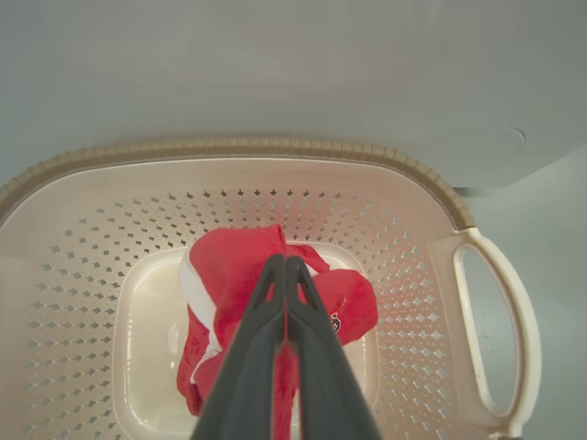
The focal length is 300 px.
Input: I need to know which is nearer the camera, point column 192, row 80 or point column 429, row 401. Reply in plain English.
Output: Looks like point column 192, row 80.
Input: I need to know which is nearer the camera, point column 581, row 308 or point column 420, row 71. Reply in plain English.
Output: Looks like point column 420, row 71.
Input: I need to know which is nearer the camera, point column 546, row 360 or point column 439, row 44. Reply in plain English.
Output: Looks like point column 439, row 44.
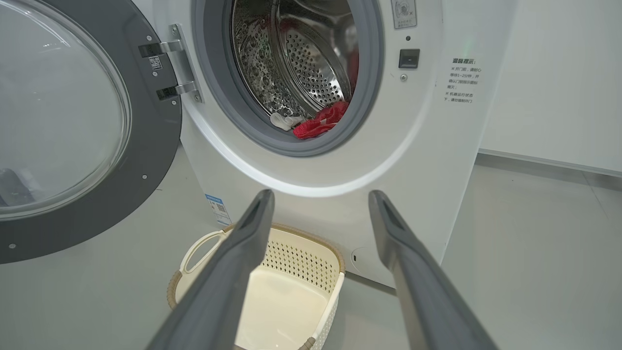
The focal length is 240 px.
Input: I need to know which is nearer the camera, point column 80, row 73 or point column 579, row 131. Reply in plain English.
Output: Looks like point column 80, row 73.
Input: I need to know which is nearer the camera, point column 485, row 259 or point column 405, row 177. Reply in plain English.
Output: Looks like point column 405, row 177.
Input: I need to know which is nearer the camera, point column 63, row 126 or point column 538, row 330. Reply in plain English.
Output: Looks like point column 63, row 126.
